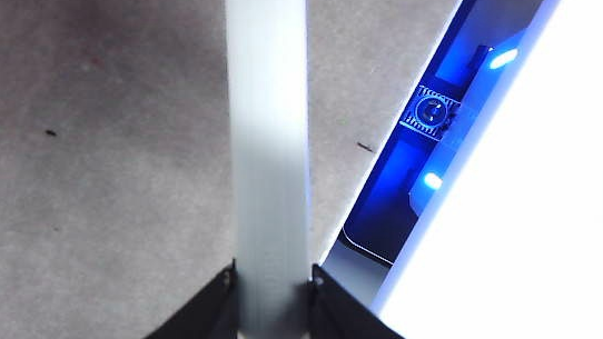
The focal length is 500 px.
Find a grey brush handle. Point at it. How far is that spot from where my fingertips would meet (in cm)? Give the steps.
Where the fingertips would meet: pixel (272, 281), depth ≈ 13.3 cm
Grey brush handle: pixel (267, 133), depth ≈ 10.9 cm
Ahead = object depth − fingertip depth = 10.9 − 13.3 = -2.4 cm
Right of the fingertips ≈ -0.1 cm
Down from the fingertips ≈ -3.7 cm
Straight-line distance = √(ahead² + right² + down²) = √((-2.4)² + (-0.1)² + (-3.7)²) = 4.4 cm
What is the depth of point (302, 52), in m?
0.11
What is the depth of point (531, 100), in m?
0.24
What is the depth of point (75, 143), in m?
0.26
